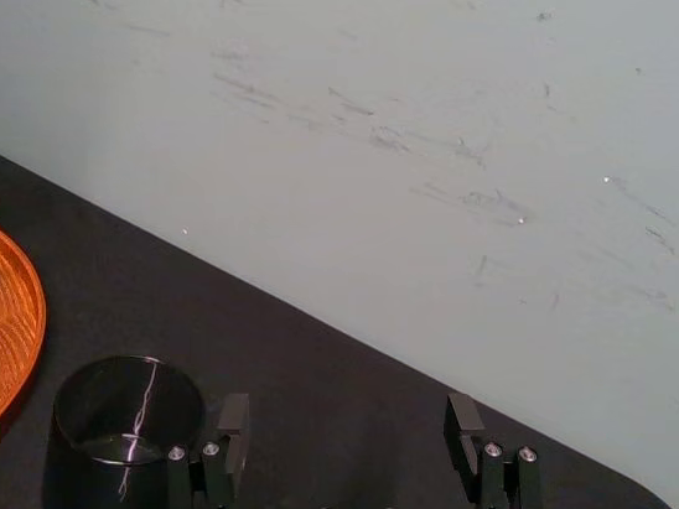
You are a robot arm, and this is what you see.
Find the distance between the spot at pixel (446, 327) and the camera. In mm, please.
around 424 millimeters
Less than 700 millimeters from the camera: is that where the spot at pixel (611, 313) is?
yes
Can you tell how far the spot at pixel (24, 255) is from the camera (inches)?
around 13.5 inches
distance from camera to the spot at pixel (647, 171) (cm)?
around 34.7 centimeters
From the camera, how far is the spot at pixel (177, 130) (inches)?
around 16.9 inches
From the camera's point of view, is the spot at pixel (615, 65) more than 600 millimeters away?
no
